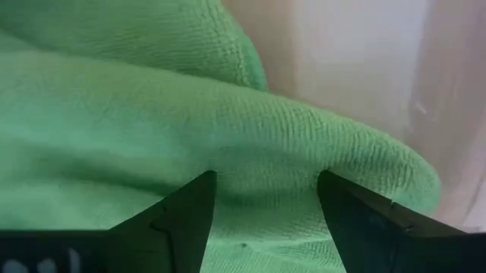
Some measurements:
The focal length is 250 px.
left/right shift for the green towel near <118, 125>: 6.0 cm to the left
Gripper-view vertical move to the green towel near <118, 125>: up
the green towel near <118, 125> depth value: 9.6 cm
